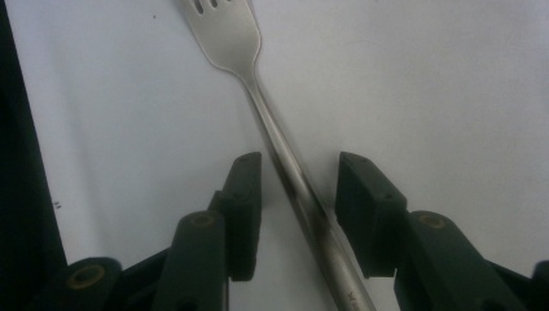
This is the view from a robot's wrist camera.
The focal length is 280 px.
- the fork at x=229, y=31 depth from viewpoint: 10.8 cm.
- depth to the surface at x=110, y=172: 11.2 cm.
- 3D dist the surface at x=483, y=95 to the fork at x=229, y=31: 10.1 cm.
